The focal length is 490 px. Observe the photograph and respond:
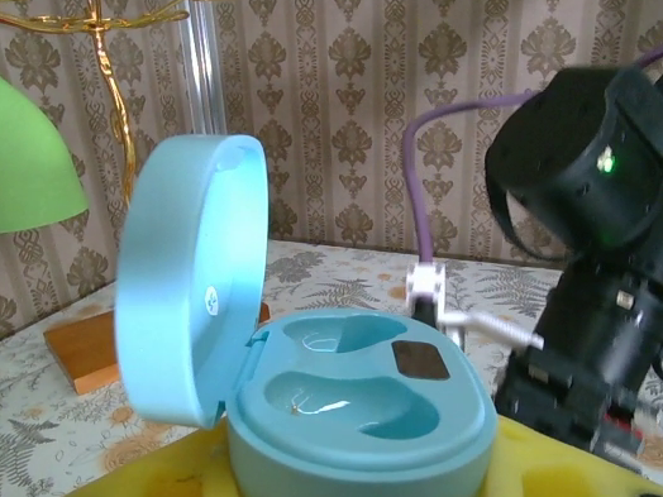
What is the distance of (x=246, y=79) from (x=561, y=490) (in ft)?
2.776

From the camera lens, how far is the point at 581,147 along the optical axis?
0.190 metres

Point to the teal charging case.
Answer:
[365,426]

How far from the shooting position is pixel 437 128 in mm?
733

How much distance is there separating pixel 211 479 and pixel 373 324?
0.046 metres

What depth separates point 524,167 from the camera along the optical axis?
209 mm

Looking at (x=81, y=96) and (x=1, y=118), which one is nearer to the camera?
(x=1, y=118)

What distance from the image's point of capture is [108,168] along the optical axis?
0.704 metres

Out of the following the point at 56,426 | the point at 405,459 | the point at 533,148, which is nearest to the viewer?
the point at 405,459

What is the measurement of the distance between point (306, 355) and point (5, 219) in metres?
0.376

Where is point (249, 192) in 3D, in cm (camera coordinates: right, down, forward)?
(-1.6, -1.1, 9.7)

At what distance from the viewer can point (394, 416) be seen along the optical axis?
0.071 meters

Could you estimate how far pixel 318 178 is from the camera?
841 millimetres

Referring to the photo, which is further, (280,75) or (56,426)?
(280,75)

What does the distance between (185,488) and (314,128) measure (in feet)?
2.565

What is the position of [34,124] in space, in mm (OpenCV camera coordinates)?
(-221, -92, 378)

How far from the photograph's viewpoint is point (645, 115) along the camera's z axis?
0.667 ft

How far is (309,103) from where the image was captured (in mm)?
802
